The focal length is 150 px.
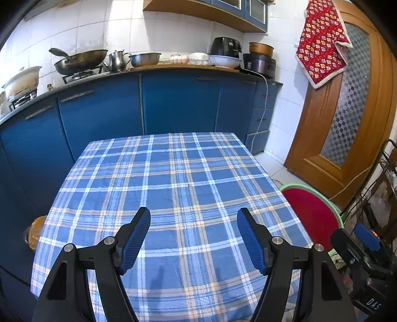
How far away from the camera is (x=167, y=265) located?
0.196m

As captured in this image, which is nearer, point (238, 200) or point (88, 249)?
point (88, 249)

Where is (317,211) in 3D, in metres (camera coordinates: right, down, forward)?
(0.393, 0.135, 0.359)

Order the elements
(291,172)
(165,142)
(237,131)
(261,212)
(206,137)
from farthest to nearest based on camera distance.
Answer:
(291,172) → (237,131) → (206,137) → (165,142) → (261,212)

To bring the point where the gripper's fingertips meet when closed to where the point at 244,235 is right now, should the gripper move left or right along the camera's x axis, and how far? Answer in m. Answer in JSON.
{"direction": "right", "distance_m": 0.036}

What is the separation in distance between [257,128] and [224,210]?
47.62 inches

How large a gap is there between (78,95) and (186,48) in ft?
3.261

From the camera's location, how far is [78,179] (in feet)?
1.080

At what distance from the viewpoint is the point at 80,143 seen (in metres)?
0.541

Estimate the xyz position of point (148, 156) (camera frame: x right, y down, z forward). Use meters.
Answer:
(-0.133, -0.037, 0.424)

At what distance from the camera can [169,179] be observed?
350 mm

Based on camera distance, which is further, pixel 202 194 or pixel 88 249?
pixel 202 194

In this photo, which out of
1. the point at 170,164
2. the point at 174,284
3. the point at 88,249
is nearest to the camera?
the point at 88,249

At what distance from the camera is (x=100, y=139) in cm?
59.4

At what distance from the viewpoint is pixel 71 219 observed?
0.231 m

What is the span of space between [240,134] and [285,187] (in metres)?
0.887

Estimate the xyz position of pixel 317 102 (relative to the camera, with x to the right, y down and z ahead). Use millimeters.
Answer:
(989, -546, 852)

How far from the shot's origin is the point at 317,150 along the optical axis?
1.004 m

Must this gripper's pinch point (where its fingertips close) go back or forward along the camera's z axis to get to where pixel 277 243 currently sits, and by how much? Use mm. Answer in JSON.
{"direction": "back", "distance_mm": 61}

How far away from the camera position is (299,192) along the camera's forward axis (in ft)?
1.279

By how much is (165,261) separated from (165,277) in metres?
0.027

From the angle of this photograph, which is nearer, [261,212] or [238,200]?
[261,212]

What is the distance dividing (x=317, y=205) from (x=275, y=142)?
4.006 feet

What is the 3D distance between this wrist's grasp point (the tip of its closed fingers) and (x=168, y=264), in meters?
0.134

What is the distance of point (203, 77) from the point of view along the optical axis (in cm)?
71.6

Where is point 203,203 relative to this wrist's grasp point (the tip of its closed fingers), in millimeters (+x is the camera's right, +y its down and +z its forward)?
(18, 32, 170)

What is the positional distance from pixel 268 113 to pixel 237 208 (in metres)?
1.306
